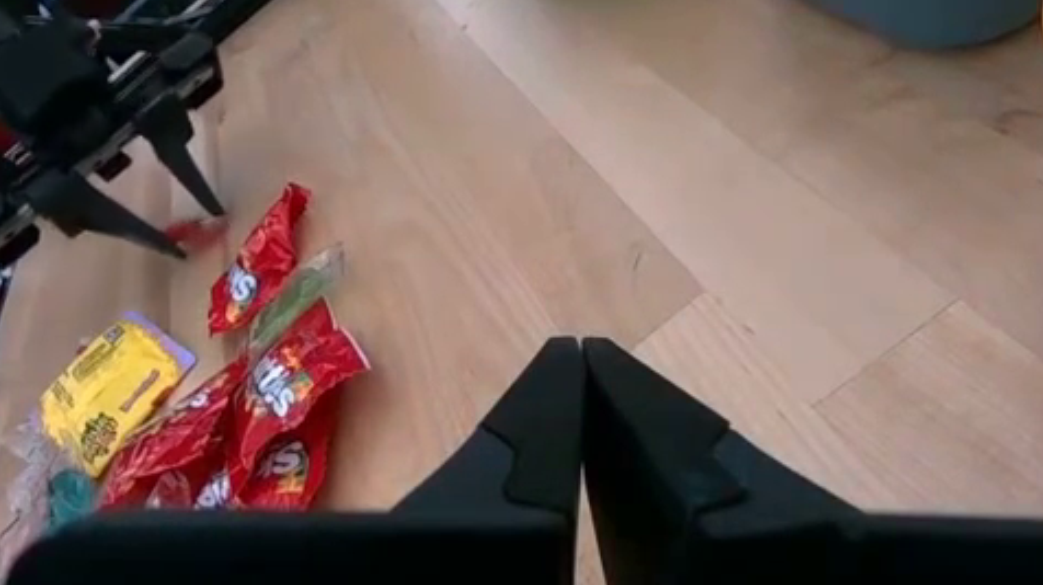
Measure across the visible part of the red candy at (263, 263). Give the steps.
True span ≈ 8.7 cm
Opposite edges: (212, 334), (307, 203)
Span in pixels = √((307 − 212)² + (334 − 203)²) = 162 px
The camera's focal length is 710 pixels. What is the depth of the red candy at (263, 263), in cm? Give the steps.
Distance from the camera = focal length × true span ÷ span in pixels = 710 × 8.7 ÷ 162 = 38.1 cm
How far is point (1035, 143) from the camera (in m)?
0.198
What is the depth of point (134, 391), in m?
0.361
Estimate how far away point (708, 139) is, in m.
0.266
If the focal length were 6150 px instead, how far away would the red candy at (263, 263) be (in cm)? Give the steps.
Distance from the camera = focal length × true span ÷ span in pixels = 6150 × 8.7 ÷ 162 = 330.3 cm
